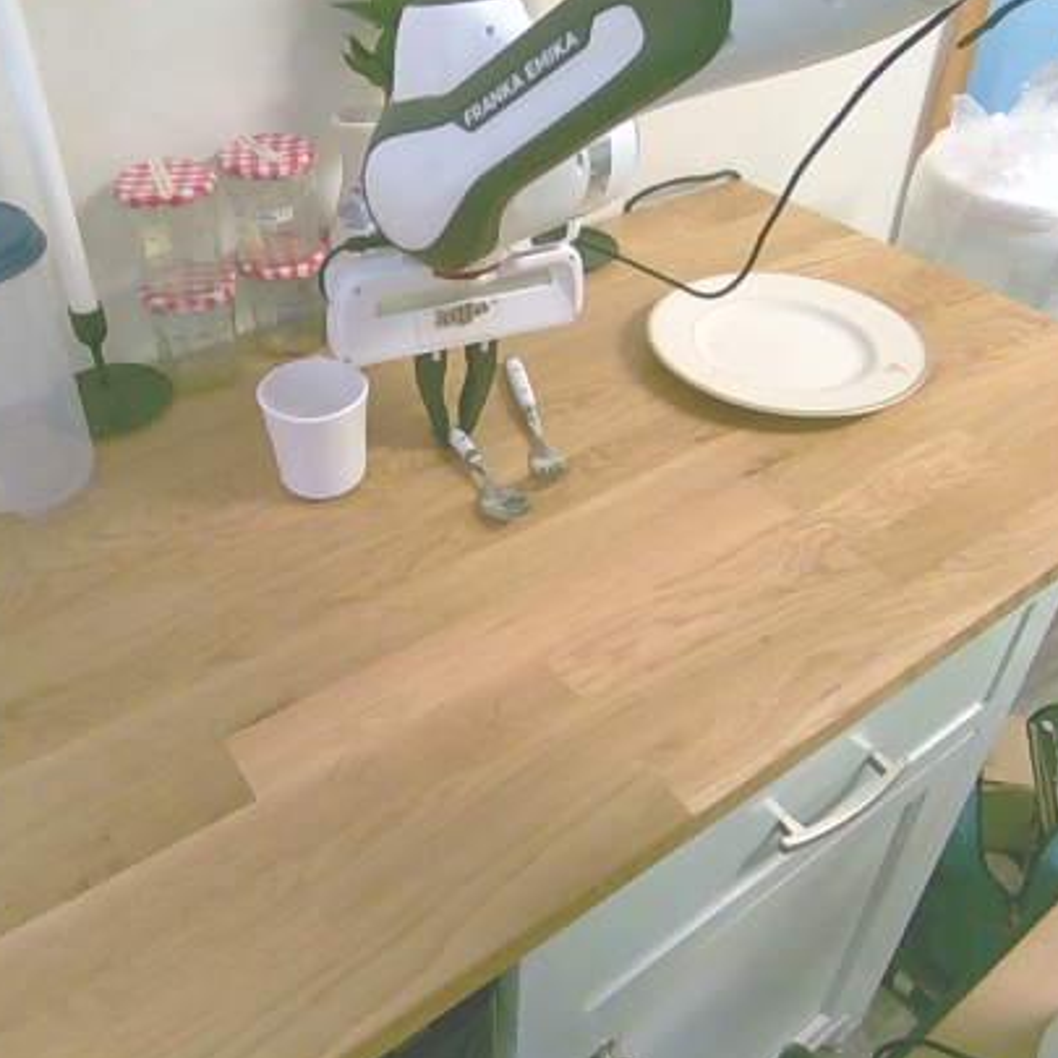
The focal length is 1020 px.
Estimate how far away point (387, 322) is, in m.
0.747
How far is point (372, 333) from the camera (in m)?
0.747
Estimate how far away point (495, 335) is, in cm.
79.1
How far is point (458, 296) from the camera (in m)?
0.761
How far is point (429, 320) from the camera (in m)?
0.760
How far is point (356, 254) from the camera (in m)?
0.722
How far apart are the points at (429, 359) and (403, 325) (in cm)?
4.5
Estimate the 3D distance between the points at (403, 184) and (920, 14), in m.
0.263
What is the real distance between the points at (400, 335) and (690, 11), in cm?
36.9
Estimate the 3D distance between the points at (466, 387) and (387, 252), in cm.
14.6
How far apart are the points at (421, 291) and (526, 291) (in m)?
0.085
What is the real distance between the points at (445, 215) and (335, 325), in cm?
20.2
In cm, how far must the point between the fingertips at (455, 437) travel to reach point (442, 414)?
3.9
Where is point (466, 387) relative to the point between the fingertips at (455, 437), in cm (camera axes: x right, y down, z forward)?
0.9, -4.0, -2.5
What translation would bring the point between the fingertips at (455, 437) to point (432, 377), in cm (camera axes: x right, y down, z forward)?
-1.8, -4.6, -5.7
